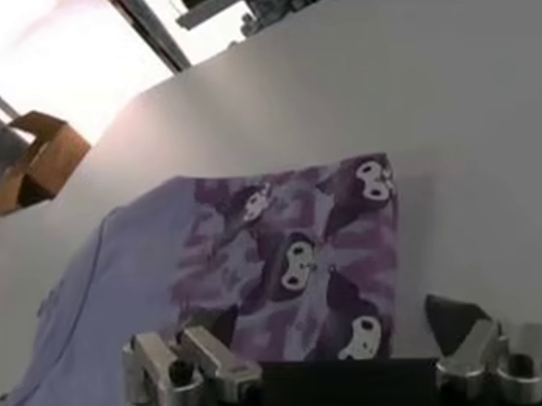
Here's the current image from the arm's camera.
how far past the surface at (360, 284) is the surface at (92, 30), depth-wise
~2173 millimetres

Could you estimate how far the surface at (8, 19) is from the camera?
~2509 millimetres

distance camera the surface at (7, 199)
~2742 millimetres

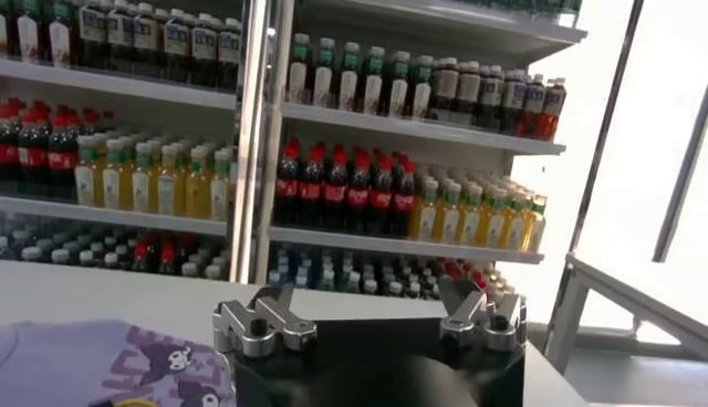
how far past the surface at (362, 63) is the surface at (665, 354), depth-wise
~986 millimetres

Could you estimate how far the surface at (47, 77) is from the camera?
~958 millimetres

distance camera the surface at (570, 270)
~1061 millimetres

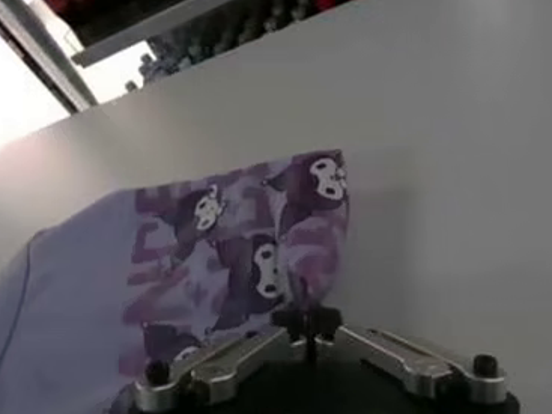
how far past the surface at (406, 291) is the surface at (98, 11), depth-wise
~938 millimetres

Could you estimate how far the surface at (492, 351) is from the camera?
~189 millimetres

distance camera the surface at (370, 253)
~251 millimetres

